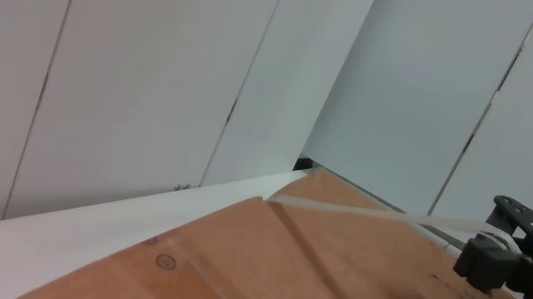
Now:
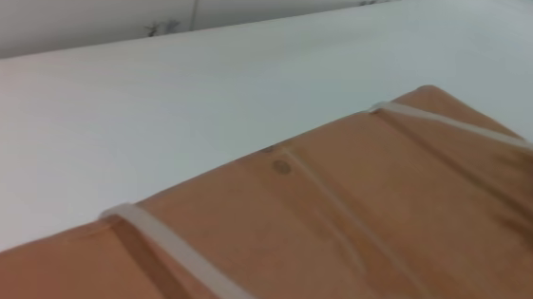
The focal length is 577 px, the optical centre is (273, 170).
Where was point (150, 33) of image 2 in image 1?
out of view
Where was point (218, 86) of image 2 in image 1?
[29, 280]
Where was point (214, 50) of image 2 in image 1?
[26, 239]
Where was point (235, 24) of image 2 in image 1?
[51, 209]
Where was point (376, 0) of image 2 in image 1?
[190, 184]
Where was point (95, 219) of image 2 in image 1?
out of view
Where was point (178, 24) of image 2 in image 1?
out of view
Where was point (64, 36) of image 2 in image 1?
out of view
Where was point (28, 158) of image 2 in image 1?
out of view
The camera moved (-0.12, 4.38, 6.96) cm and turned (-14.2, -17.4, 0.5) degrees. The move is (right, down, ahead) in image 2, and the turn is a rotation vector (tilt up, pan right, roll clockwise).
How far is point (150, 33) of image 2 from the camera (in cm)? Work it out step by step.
In image 1: out of view, so can't triangulate
Depth by eye ≈ 68.7 cm
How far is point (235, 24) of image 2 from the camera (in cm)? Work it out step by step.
In image 1: (51, 209)
Lens distortion: small
Corrected for the turn = (51, 209) rotated by (14.2, 17.4, -0.5) degrees = (235, 67)
Parallax in y = 67 - 24 = 43 px
Pixels from centre = 67 - 170 = -103 px
Depth = (focal length × move down - pixels from centre × move ahead) / parallax = (577 × 4.38 - (-103) × 6.96) / 43 = (2527.26 - (-716.88)) / 43 = 3244.14 / 43 = 75.4 cm
